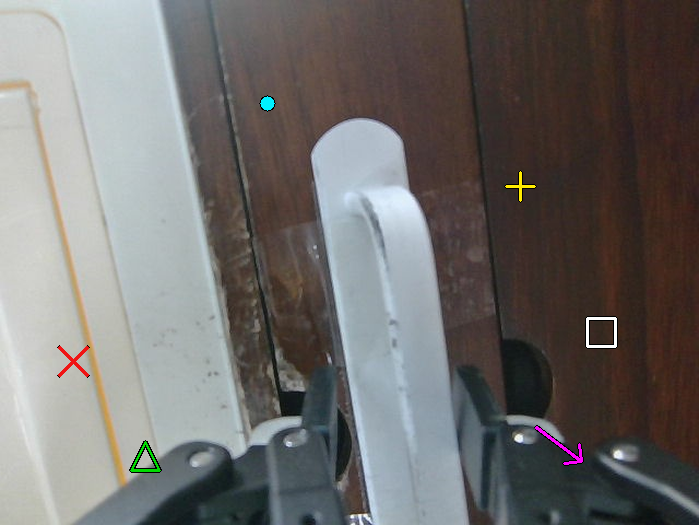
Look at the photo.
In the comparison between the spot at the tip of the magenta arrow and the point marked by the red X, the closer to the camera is the spot at the tip of the magenta arrow.
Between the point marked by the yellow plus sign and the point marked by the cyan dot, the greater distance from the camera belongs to the point marked by the yellow plus sign.
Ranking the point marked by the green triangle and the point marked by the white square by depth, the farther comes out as the point marked by the white square.
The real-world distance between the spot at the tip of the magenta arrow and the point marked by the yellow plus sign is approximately 10 centimeters.
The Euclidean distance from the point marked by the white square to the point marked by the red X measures 18 centimeters.
